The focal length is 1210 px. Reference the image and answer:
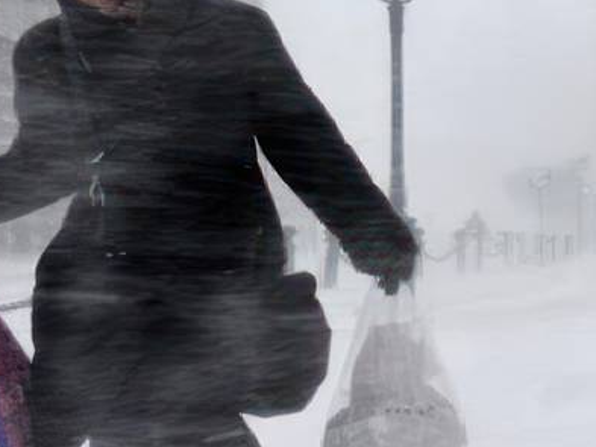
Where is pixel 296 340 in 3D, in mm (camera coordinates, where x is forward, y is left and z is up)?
(2392, 0, -228)

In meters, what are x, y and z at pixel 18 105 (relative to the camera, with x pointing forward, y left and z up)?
(2.46, 0.54, 0.23)

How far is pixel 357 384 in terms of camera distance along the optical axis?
4497mm

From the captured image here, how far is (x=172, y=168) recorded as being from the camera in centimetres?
233

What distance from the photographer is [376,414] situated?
4454 mm

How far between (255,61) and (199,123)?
0.16 m

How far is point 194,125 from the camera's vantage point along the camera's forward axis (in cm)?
233

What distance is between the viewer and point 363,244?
2.41 m

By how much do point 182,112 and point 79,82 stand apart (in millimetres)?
216

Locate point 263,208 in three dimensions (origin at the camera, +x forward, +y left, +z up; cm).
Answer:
(241, 7, 3)

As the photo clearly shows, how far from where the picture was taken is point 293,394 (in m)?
2.40

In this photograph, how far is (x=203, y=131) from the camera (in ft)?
7.65

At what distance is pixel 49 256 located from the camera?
2.39 meters

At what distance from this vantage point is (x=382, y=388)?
447 cm
